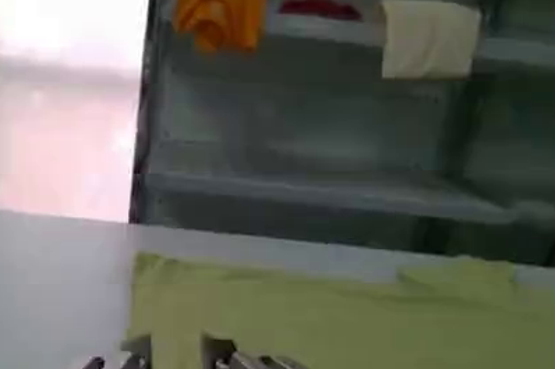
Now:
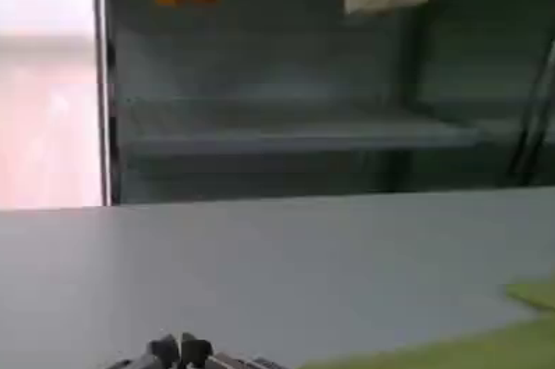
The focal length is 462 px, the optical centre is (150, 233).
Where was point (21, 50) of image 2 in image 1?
[77, 81]
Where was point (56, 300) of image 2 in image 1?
[14, 286]
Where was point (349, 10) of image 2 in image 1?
[385, 77]
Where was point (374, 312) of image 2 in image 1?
[306, 346]
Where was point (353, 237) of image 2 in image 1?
[320, 280]
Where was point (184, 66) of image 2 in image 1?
[225, 112]
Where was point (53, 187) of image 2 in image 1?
[87, 211]
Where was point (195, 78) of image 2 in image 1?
[234, 125]
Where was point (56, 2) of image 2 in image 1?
[115, 41]
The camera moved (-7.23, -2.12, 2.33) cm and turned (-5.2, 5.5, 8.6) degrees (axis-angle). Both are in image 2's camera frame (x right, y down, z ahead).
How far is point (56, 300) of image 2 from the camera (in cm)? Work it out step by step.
Match in image 1: (14, 286)
Lens distortion: small
Corrected for the turn = (14, 286) rotated by (5.2, -5.5, -8.6) degrees = (-28, 269)
Shift in x = -28 − 56 = -84 px
Pixels from centre = -28 − 150 = -178 px
Depth = (focal length × move right − pixels from centre × move ahead) / shift = (462 × (-7.23) − (-178) × 2.33) / (-84) = (-3340.26 − (-414.74)) / (-84) = -2925.52 / (-84) = 34.8 cm
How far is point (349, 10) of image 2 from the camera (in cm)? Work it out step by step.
Match in image 1: (385, 77)
Lens distortion: small
Corrected for the turn = (385, 77) rotated by (5.2, -5.5, -8.6) degrees = (311, 6)
Shift in x = 311 − 349 = -38 px
Pixels from centre = 311 − 150 = 161 px
Depth = (focal length × move right − pixels from centre × move ahead) / shift = (462 × (-7.23) − 161 × 2.33) / (-38) = (-3340.26 − 375.13) / (-38) = -3715.39 / (-38) = 97.8 cm
